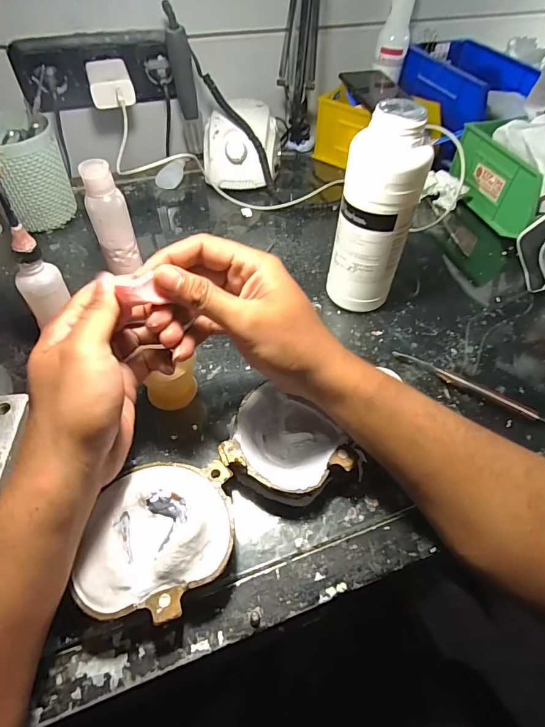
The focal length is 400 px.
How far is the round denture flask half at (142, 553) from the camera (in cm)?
27.6
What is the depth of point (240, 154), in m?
0.548
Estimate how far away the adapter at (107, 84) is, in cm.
52.6
